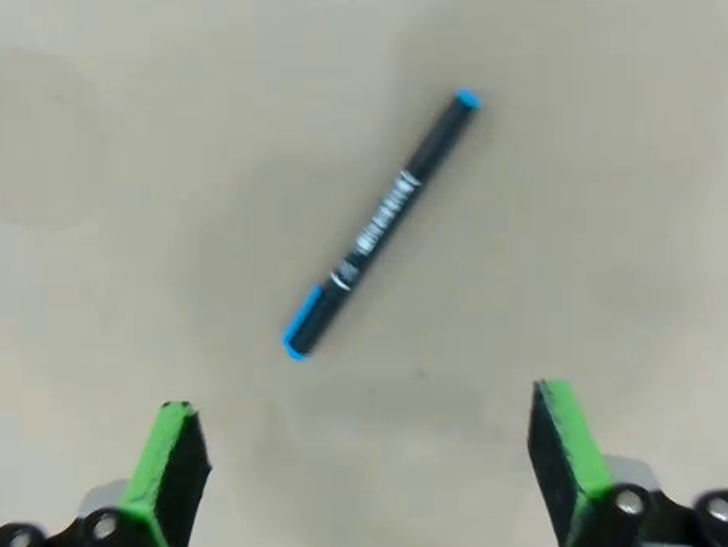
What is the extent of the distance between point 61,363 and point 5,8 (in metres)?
0.183

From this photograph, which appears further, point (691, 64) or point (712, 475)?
point (712, 475)

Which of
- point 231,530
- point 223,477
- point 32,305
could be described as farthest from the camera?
point 231,530

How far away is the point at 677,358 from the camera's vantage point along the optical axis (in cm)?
23.4

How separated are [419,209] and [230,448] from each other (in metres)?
0.167

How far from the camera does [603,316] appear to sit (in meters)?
0.228

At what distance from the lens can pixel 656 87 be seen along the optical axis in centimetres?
18.2

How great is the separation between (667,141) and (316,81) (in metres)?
0.130

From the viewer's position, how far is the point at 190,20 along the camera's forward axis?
7.54 inches

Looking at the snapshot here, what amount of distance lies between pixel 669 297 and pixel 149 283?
0.225m

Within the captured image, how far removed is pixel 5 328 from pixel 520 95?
281 mm

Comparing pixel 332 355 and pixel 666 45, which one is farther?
pixel 332 355

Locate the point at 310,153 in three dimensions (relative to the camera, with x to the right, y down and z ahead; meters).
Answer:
(-0.020, -0.044, 0.211)

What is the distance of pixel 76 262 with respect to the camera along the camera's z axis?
24.8 cm

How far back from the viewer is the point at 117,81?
0.205m

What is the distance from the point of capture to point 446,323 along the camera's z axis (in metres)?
0.239

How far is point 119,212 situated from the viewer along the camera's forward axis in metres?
0.233

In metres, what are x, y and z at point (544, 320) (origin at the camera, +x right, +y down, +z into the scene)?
(0.075, 0.019, 0.233)

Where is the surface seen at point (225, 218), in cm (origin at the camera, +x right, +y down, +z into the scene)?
(-5.6, -2.2, 22.9)

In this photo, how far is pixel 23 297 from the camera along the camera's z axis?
26.4 cm

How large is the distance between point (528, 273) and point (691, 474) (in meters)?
0.163

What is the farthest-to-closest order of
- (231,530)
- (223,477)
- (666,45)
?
(231,530) > (223,477) > (666,45)

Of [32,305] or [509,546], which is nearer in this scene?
[32,305]
